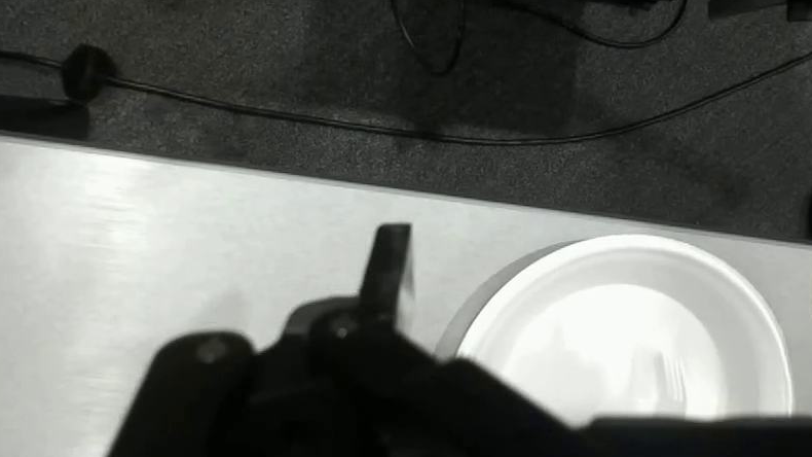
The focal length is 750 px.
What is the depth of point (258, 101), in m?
1.196
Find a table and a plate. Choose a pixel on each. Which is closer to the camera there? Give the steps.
Table: pixel (53, 191), depth ≈ 42.1 cm
Plate: pixel (607, 337), depth ≈ 48.8 cm
Depths: 42.1 < 48.8
Closer to the camera: table
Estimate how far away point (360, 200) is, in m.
0.453
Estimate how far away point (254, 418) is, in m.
0.108
